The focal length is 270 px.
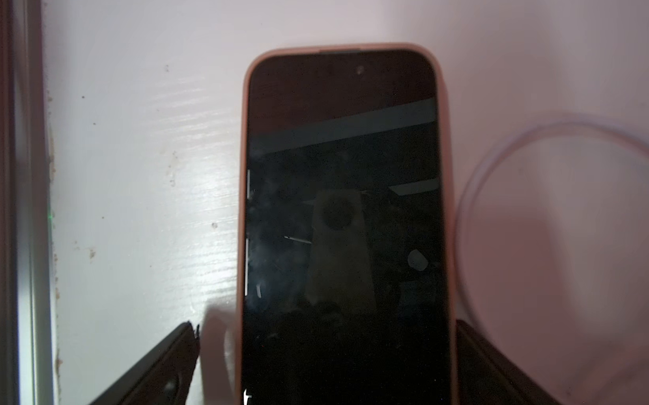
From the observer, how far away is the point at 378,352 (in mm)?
91

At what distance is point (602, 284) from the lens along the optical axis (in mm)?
98

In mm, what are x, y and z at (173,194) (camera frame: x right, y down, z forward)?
(-61, -3, 106)

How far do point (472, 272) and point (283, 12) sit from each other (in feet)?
0.400

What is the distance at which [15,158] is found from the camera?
0.110 metres

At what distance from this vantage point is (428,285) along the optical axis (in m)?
0.091

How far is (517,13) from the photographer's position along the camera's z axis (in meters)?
0.104

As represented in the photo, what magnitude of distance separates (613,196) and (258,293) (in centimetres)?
13.1

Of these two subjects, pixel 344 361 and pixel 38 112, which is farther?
pixel 38 112

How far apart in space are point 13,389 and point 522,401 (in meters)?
0.174

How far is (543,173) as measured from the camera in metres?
0.100

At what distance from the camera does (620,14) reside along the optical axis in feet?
0.335

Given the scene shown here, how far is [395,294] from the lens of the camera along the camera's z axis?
91mm

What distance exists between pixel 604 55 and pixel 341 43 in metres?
0.101

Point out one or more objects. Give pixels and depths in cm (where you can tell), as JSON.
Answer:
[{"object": "thin white charging cable", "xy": [477, 183]}, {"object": "phone", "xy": [343, 220], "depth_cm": 9.3}]

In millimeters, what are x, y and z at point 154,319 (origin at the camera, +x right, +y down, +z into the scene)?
(-66, 42, 103)
